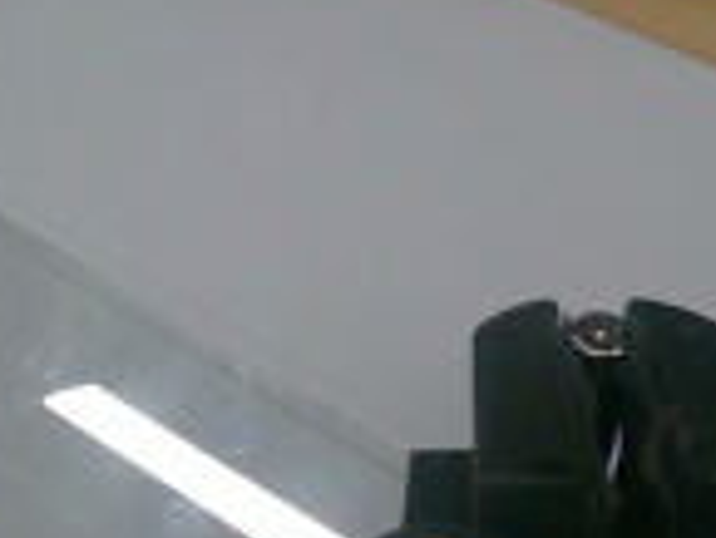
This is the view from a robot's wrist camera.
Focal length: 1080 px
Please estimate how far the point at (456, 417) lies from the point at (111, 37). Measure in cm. 12.6
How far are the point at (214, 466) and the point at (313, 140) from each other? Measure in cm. 7.9
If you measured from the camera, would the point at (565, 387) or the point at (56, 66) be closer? point at (565, 387)
